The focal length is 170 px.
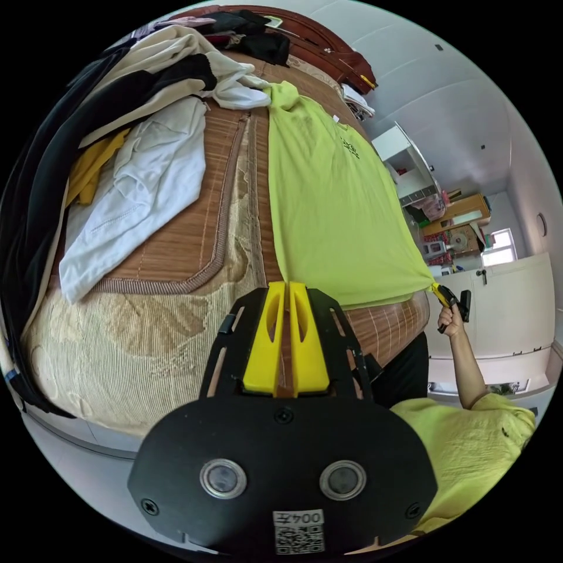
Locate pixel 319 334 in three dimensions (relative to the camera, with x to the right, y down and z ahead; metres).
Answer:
(0.018, 0.024, 0.082)

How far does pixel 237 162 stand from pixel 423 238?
176.51 inches

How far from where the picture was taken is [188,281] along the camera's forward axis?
0.533 feet

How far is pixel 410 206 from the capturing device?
2290 millimetres

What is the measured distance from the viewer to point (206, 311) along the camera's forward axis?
160 millimetres

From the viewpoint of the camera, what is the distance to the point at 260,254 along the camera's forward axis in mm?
225

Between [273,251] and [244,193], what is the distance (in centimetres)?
10.3

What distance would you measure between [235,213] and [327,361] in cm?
21.8

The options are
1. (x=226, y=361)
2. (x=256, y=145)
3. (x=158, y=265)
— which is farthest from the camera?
(x=256, y=145)

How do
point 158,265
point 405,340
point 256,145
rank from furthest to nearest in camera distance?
point 405,340 → point 256,145 → point 158,265

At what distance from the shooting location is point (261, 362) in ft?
0.225

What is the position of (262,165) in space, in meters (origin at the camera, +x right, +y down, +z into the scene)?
(-0.040, -0.222, 0.256)

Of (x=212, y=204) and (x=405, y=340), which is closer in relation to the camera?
(x=212, y=204)

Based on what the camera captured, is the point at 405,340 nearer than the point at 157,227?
No

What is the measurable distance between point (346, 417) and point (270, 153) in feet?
1.199

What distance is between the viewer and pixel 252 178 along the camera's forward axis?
24.0 cm

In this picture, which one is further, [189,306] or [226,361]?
[189,306]

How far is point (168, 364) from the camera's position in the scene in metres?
0.119

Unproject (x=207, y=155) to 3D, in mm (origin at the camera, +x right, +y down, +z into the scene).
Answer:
(-124, -211, 200)

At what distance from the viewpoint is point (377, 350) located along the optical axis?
0.977 ft

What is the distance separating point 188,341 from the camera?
0.450 feet

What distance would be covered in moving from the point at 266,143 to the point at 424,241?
14.407 feet

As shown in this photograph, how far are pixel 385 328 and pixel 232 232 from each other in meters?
0.359
